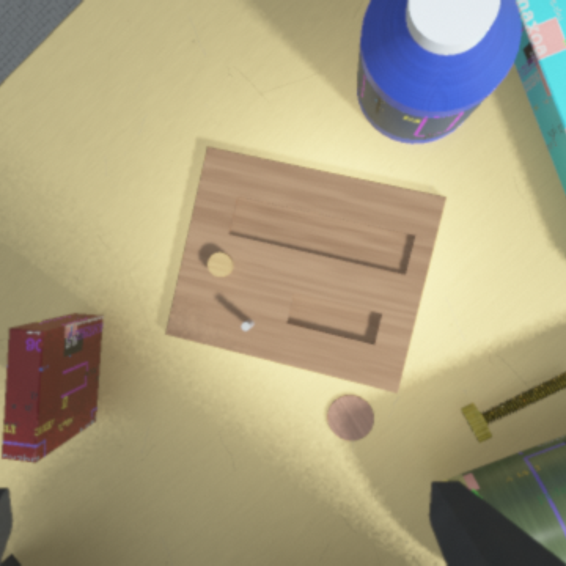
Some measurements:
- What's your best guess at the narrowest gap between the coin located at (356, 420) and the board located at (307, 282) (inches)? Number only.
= 0.3
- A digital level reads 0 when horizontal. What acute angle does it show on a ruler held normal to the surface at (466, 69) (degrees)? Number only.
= 34
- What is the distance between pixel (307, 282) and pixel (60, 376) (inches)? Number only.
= 5.3
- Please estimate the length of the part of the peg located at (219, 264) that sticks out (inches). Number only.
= 0.3
